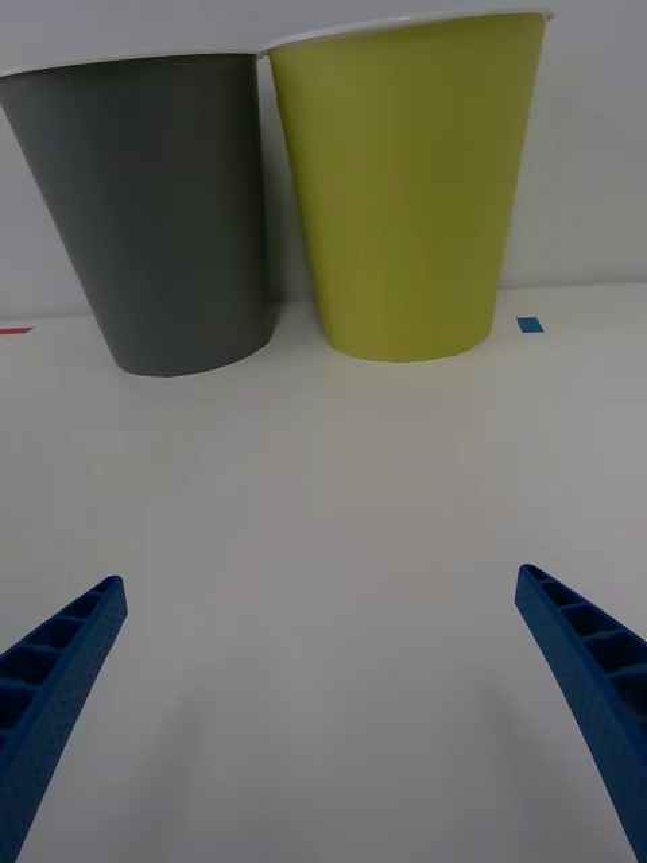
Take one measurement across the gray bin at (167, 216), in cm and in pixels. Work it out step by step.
True size: about 23.0 cm
Edges: (127, 60), (151, 375)
Apparent size = sqrt((151 - 127)^2 + (375 - 60)^2) = 316 px
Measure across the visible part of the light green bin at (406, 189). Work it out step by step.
True size: about 23.2 cm
Edges: (406, 23), (464, 351)
Apparent size = sqrt((464 - 406)^2 + (351 - 23)^2) = 333 px
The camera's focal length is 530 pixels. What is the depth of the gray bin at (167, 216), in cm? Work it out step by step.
Depth = focal length * true size / apparent size = 530 * 23.0 / 316 = 38.6 cm
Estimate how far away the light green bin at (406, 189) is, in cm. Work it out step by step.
Depth = focal length * true size / apparent size = 530 * 23.2 / 333 = 36.9 cm
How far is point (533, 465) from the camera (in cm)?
31.3
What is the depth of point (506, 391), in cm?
38.8
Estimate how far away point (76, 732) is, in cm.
20.2
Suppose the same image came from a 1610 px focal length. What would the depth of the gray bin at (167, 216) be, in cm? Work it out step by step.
Depth = focal length * true size / apparent size = 1610 * 23.0 / 316 = 117.2 cm
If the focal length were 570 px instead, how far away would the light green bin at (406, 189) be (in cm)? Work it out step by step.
Depth = focal length * true size / apparent size = 570 * 23.2 / 333 = 39.7 cm
